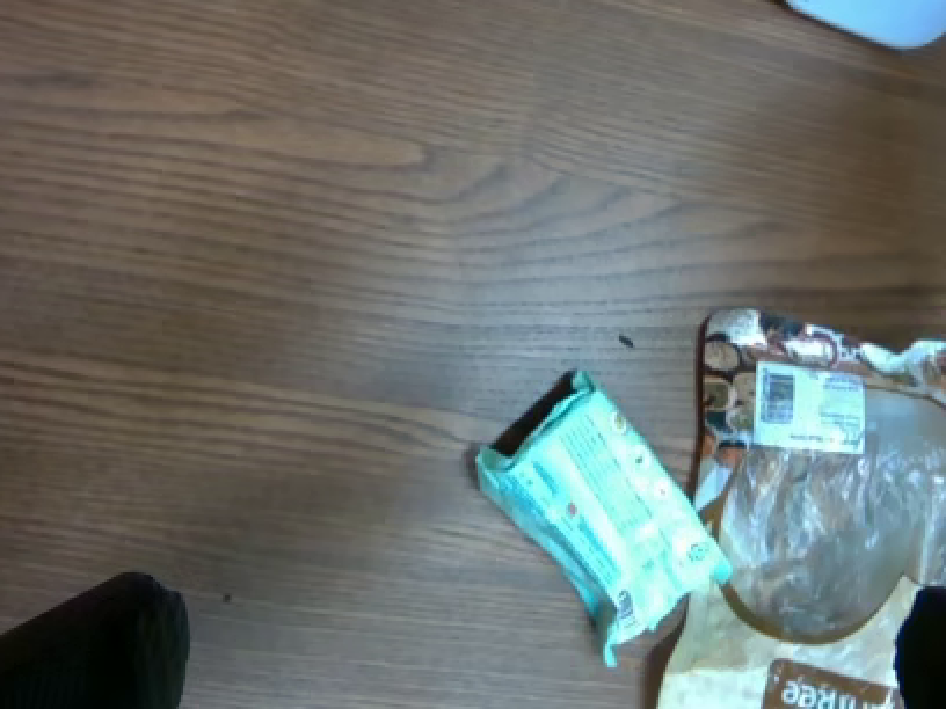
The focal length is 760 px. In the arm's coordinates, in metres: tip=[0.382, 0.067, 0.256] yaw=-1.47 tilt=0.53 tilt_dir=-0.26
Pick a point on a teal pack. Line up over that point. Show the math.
Teal pack: at (587, 492)
Spot straight below the gripper: (420, 445)
Gap right in the image ≈ 0.074 m
Gap up in the image ≈ -0.018 m
Image right, in the arm's axes = (cos(yaw), sin(yaw)) = (cos(-1.47), sin(-1.47)) = (0.101, -0.995)
Image up, in the arm's axes = (-sin(yaw), cos(yaw)) = (0.995, 0.101)
Move = gap right × image right + gap up × image up = 0.074 × (0.101, -0.995) + (-0.018) × (0.995, 0.101) = (-0.010, -0.075) m
Goal = tip + move = (0.382, 0.067) + (-0.010, -0.075) = (0.372, -0.008) m
Length of the move = √((-0.010)² + (-0.075)²) = 0.076 m
Lined up to begin with (within 0.02 m)? 0.076 ≥ 0.02, so no
